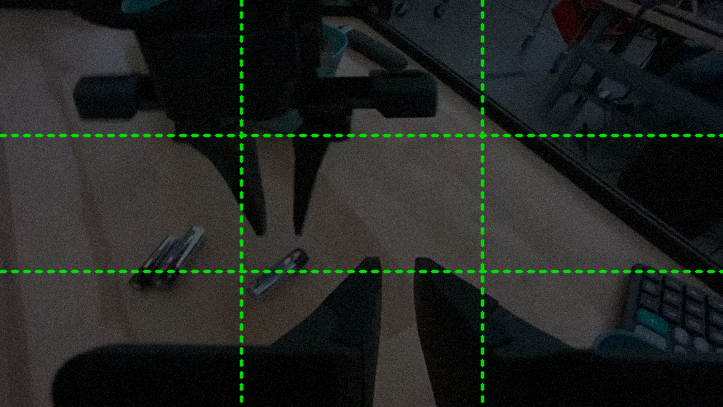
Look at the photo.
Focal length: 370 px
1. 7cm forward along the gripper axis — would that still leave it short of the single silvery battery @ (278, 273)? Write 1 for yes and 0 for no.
1
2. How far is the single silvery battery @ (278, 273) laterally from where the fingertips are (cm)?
Left 7.2cm.
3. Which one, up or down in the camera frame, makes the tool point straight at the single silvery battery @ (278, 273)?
Down.
